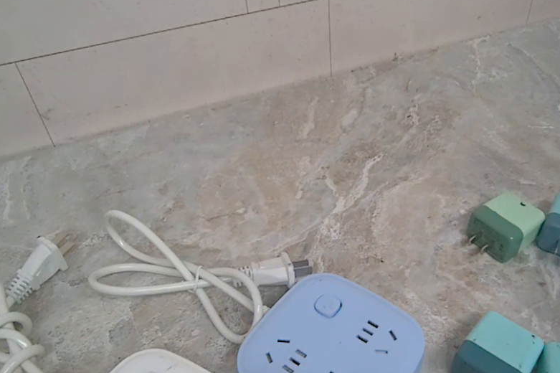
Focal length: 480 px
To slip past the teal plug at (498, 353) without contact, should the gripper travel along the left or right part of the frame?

left

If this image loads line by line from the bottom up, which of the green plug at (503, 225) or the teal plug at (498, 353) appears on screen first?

the teal plug

